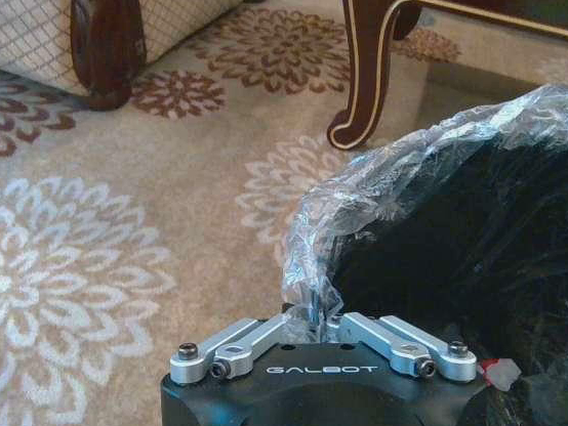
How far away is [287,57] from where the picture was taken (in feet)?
3.820

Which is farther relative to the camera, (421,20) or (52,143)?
(421,20)

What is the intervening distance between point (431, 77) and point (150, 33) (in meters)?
0.781

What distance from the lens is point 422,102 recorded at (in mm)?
1065

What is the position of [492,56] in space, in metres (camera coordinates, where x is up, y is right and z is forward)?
(0.527, 0.703, 1.355)

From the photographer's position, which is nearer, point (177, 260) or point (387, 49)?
point (177, 260)

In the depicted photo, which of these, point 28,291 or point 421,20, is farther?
point 421,20

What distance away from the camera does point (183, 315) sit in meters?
0.559

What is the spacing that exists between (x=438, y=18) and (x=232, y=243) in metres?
1.390

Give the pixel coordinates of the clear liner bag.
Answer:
(368, 184)

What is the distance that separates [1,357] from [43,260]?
14.9cm

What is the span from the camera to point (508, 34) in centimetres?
155.0

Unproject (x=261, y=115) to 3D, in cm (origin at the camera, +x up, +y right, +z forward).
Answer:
(22.5, -5.0, 93.7)

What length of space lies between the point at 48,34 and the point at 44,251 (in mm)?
393

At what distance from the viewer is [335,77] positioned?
1110mm

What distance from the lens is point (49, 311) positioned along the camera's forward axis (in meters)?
0.542

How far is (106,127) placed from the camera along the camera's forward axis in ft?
2.758

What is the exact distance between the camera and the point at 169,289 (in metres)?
0.586
